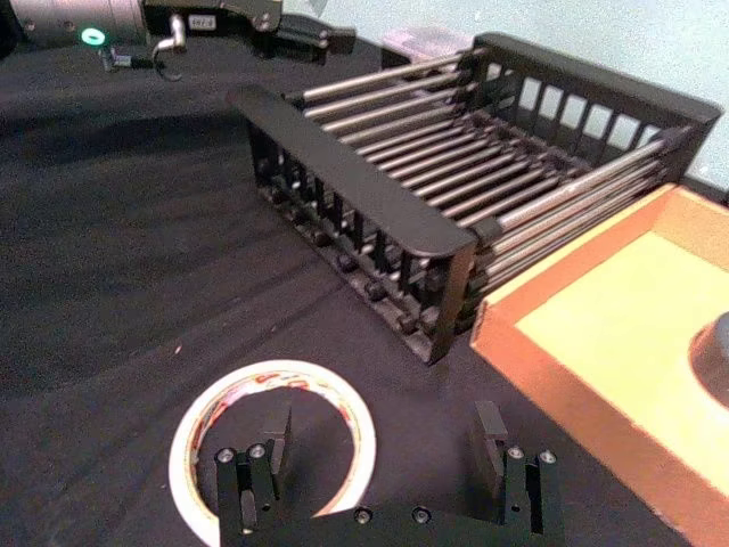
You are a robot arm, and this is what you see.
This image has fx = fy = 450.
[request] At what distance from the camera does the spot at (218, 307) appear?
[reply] approximately 0.282 metres
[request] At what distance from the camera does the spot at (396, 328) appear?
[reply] approximately 0.265 metres
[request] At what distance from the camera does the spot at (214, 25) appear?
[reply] approximately 0.330 metres
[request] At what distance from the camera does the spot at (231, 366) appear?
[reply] approximately 0.249 metres
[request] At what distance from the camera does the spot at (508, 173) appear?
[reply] approximately 0.381 metres
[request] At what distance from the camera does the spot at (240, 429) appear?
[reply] approximately 0.223 metres
